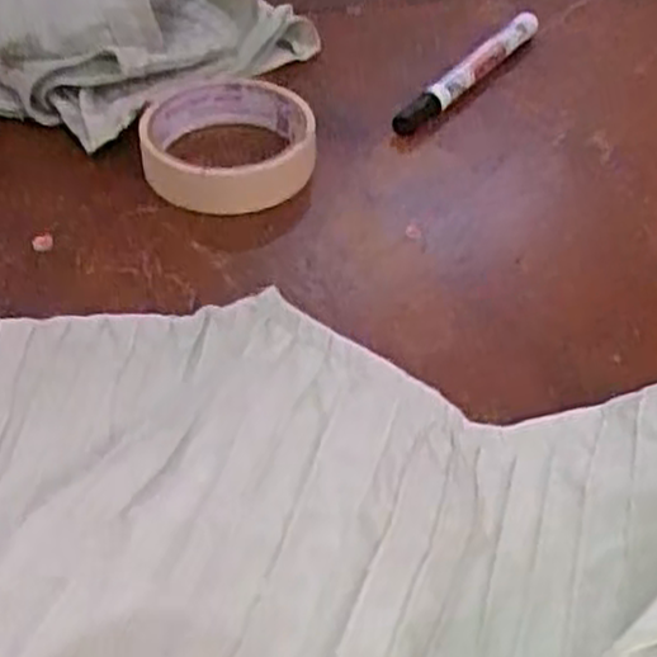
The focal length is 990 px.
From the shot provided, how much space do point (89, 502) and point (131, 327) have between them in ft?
0.350

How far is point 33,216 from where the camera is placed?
48.8 centimetres

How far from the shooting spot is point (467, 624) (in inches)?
12.29

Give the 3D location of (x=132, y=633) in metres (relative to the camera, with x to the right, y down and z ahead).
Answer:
(-0.056, 0.087, 0.285)

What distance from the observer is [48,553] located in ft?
1.000

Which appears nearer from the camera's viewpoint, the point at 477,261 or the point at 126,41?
the point at 477,261

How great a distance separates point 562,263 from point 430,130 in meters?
0.122

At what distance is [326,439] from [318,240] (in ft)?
0.583

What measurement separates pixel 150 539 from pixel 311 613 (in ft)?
0.175

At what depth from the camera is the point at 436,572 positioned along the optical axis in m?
0.317

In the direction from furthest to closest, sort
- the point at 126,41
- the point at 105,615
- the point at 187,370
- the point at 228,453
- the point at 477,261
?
1. the point at 126,41
2. the point at 477,261
3. the point at 187,370
4. the point at 228,453
5. the point at 105,615

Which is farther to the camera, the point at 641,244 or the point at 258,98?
the point at 258,98

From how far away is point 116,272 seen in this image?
1.528ft

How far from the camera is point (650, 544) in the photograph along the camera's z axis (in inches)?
12.47

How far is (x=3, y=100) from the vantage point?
53.7 centimetres

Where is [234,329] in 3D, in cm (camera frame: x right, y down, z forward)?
(-3.8, 0.0, 39.5)

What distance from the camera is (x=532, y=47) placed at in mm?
610

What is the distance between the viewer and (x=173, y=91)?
530 mm

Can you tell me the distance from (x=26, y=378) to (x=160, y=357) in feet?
0.176

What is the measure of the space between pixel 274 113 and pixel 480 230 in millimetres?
143

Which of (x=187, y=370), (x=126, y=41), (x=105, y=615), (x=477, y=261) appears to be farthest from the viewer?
(x=126, y=41)

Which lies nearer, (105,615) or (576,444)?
(105,615)

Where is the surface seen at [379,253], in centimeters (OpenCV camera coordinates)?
(2.4, -3.6, 46.9)
